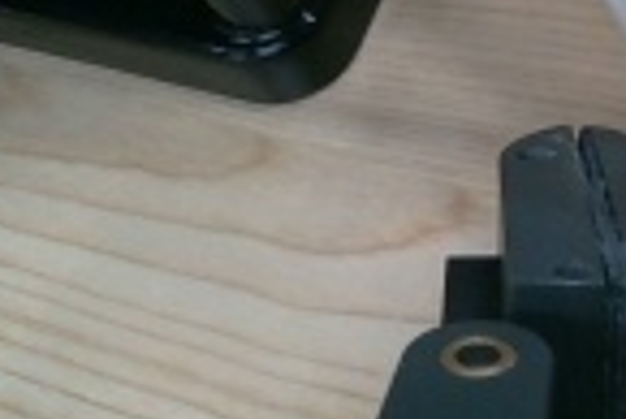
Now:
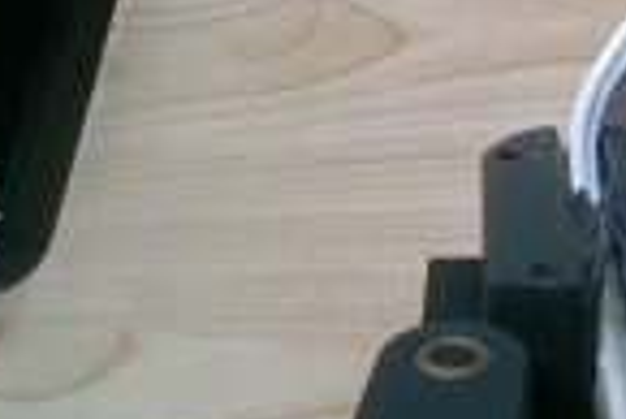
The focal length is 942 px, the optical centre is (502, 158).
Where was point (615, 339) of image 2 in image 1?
moved
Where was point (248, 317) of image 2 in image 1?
out of view
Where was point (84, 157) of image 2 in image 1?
out of view
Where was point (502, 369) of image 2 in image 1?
on the gripper
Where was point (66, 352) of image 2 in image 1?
[368, 201]
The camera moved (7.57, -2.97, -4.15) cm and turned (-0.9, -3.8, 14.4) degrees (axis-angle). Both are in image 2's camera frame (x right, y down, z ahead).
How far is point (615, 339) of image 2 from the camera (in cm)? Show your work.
Same point in image 1: it moved, so can't triangulate
Depth by eye ≈ 8.7 cm
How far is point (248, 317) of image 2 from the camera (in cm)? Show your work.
Same point in image 1: out of view, so can't triangulate
Depth by eye ≈ 17.0 cm
